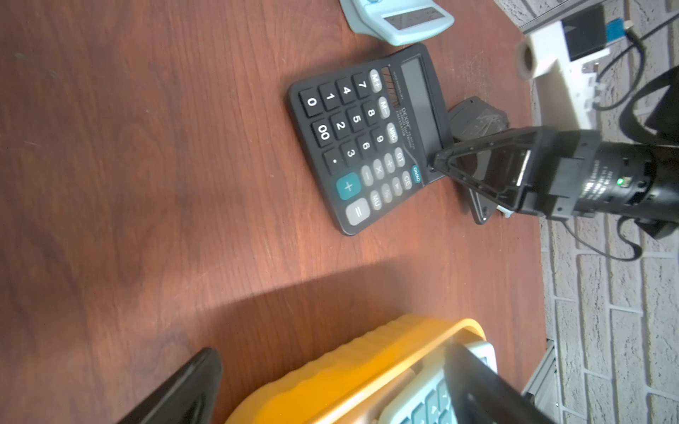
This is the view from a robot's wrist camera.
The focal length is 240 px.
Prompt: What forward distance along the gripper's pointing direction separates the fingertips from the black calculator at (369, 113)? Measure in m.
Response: 0.155 m.

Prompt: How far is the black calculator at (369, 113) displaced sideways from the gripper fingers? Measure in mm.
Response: Right 30 mm.

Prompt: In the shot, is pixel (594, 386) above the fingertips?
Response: No.

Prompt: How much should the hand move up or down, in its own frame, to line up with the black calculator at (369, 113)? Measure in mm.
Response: Up 71 mm.

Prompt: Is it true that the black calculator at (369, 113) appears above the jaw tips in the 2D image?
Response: Yes.

